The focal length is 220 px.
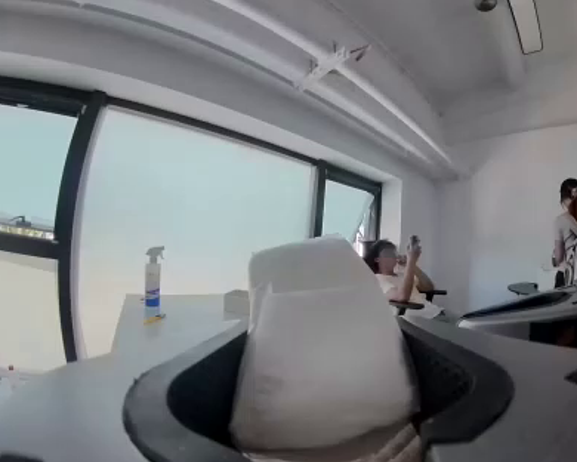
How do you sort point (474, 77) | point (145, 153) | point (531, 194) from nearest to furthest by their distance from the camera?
1. point (145, 153)
2. point (531, 194)
3. point (474, 77)

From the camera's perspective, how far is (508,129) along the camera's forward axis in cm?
173.1

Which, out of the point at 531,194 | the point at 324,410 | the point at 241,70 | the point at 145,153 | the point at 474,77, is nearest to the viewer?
the point at 324,410

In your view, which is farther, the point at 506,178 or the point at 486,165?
the point at 486,165

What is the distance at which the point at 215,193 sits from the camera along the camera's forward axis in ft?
4.82

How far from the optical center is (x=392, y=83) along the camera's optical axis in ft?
6.08

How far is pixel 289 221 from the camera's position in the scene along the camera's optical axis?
69.98 inches

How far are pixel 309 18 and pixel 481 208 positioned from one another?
8.854 feet

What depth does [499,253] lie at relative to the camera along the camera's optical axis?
1.85 metres

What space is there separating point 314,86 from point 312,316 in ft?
4.47

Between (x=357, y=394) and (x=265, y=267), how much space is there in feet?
0.24

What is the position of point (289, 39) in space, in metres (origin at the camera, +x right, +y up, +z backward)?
(-0.027, 0.860, -0.807)

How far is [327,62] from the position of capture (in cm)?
92.3

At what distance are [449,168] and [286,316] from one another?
271.4 centimetres

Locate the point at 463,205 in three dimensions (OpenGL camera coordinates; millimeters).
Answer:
(2162, 294, -2235)

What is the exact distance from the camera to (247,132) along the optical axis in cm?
145.0

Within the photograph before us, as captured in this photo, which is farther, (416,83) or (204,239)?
(416,83)

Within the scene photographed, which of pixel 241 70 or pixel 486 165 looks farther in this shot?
pixel 486 165

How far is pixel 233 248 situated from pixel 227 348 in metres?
1.50

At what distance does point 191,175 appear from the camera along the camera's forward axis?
54.41 inches

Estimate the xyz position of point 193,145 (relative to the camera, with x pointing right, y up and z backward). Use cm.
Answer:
(-63.7, 54.4, -137.5)

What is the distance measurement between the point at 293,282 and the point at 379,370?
0.186ft

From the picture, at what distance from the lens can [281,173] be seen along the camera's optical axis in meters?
1.73
